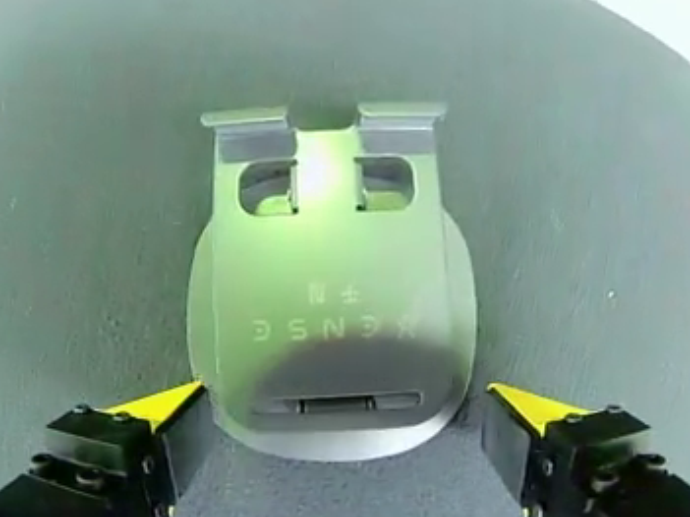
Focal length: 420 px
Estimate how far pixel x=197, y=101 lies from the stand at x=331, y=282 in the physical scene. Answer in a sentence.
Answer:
The direct distance between the stand at x=331, y=282 and pixel x=197, y=101 works out to 7.5 cm.
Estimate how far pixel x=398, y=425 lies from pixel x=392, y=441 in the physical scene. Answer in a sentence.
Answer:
The direct distance between pixel x=392, y=441 and pixel x=398, y=425 works out to 1.4 cm.
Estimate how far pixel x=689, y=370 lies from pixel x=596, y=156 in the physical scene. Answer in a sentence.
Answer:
The direct distance between pixel x=596, y=156 and pixel x=689, y=370 works out to 9.4 cm.
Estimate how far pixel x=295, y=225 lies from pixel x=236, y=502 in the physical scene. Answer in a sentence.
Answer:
The direct distance between pixel x=236, y=502 and pixel x=295, y=225 works out to 8.8 cm.
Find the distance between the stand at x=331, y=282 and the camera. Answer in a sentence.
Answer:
Measured from the camera, the stand at x=331, y=282 is 9.9 cm away.
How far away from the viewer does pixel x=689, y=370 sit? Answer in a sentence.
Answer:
From where the picture was taken, pixel x=689, y=370 is about 11.8 cm away.
